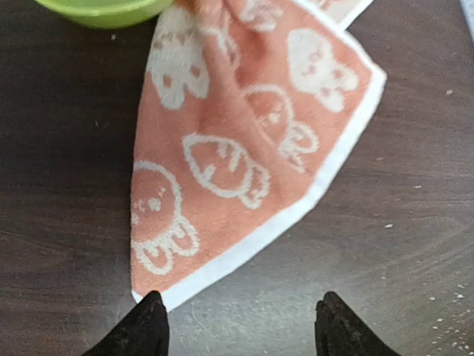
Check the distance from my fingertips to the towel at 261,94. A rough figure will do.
about 5 inches

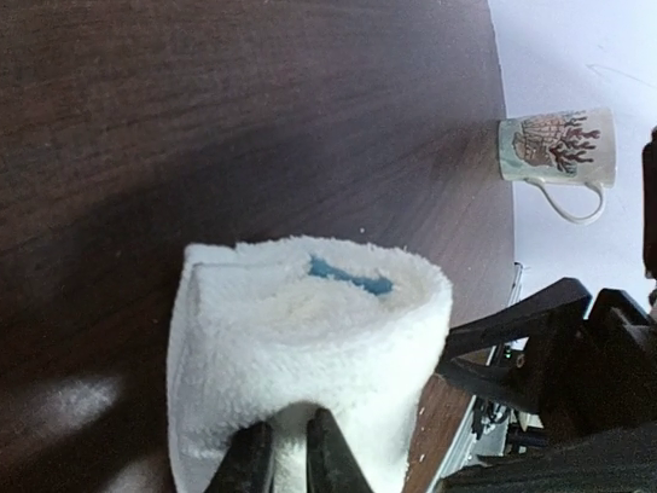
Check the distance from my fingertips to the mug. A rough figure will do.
about 17 inches

